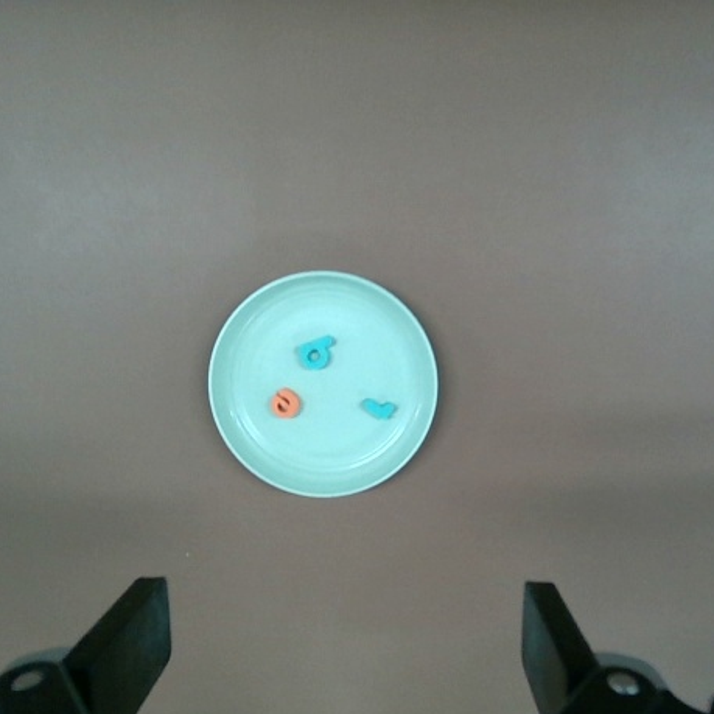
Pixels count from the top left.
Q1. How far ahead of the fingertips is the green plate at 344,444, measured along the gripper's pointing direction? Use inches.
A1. ~15.1 in

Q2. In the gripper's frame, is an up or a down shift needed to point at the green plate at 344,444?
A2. Down

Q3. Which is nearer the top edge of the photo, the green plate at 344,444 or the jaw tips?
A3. The green plate at 344,444

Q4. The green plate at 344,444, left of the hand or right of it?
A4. Left

